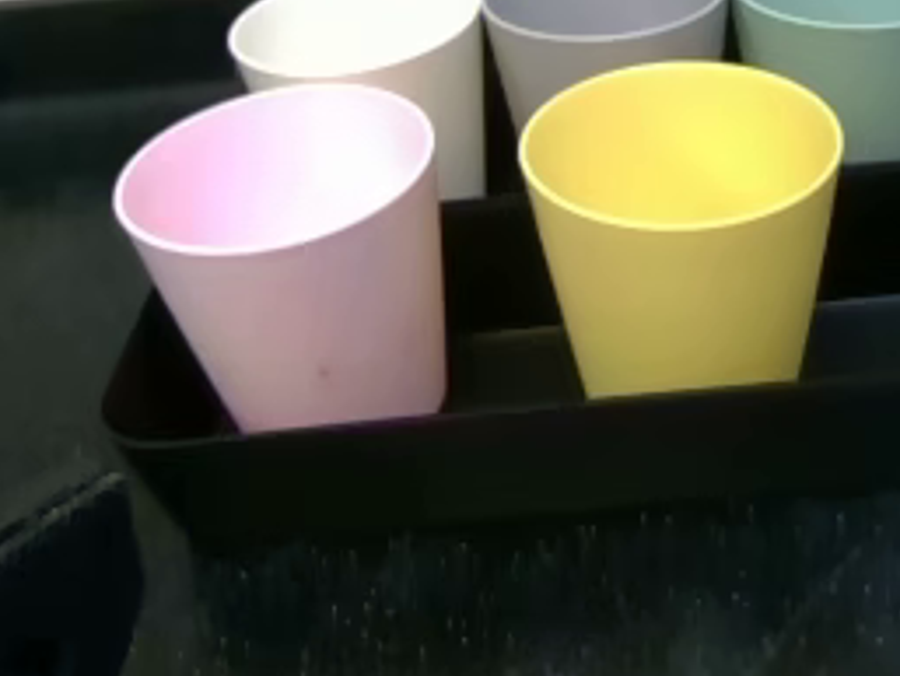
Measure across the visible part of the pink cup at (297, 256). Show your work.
Physical size ≈ 7.1 cm
Endpoints: (149, 266), (439, 247)
Size in the image = √((439 − 149)² + (266 − 247)²) = 291 px
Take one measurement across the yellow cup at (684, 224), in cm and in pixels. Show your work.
Physical size ≈ 7.1 cm
Endpoints: (544, 237), (827, 212)
Size in the image = √((827 − 544)² + (237 − 212)²) = 284 px
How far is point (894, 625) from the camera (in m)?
0.277
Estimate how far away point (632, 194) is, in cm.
33.3
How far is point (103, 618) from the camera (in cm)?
9.2
